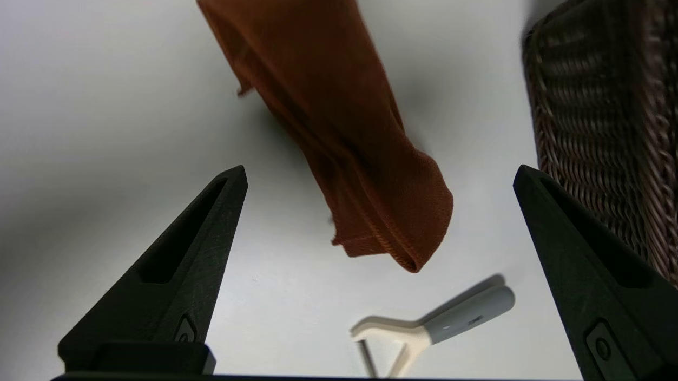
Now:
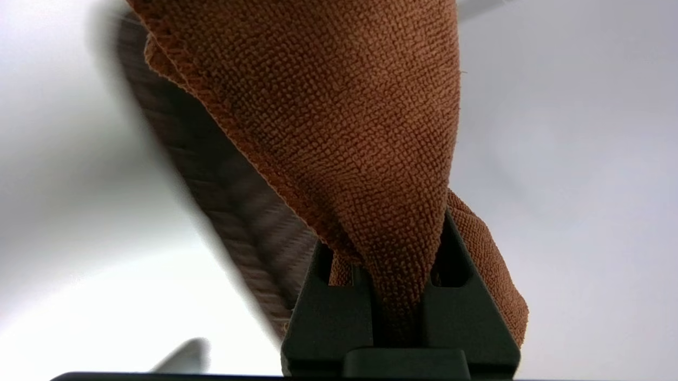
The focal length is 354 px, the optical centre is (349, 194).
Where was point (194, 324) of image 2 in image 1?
[496, 262]
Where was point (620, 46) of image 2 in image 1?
out of view
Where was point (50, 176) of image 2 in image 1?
[446, 97]
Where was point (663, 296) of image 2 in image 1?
out of view
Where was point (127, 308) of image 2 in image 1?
[461, 229]
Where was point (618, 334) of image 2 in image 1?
out of view
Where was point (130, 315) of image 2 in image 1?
[461, 236]
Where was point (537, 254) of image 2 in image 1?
out of view
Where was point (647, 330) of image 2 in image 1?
out of view
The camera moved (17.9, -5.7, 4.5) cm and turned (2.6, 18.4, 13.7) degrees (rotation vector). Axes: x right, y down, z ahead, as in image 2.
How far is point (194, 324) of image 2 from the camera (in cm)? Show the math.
Match in image 1: (496, 262)
Lens distortion: small
Without the rotation = (496, 262) rotated by (-2.6, -18.4, -13.7) degrees = (389, 251)
Parallax in x = 389 − 194 = 195 px
Pixels from centre = 389 − 349 = 40 px
Depth = (focal length × move right − pixels from centre × move ahead) ÷ parallax = (354 × 17.9 − 40 × 4.5) ÷ 195 = (6336.6 − 180) ÷ 195 = 6156.6 ÷ 195 = 31.6 cm
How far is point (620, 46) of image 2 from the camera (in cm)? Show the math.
Match in image 1: out of view, so can't triangulate
Depth ≈ 40.4 cm
